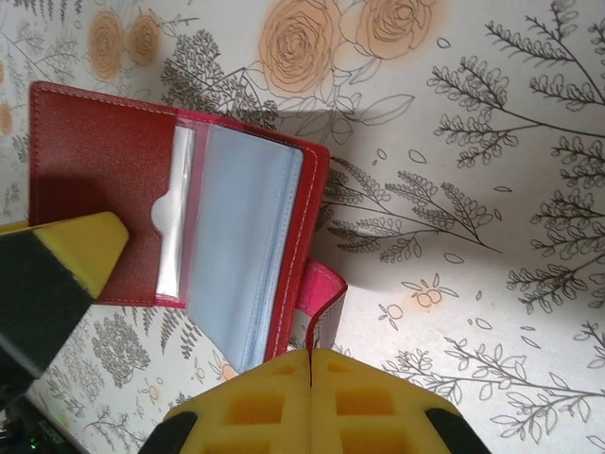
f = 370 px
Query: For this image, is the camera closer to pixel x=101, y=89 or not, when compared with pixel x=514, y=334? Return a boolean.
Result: False
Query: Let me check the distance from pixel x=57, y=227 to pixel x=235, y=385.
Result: Around 11.2 centimeters.
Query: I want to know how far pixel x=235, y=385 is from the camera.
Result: Around 7.2 centimeters.
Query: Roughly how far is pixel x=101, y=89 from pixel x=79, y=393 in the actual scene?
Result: Around 24.9 centimeters.
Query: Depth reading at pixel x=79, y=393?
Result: Around 30.9 centimeters.
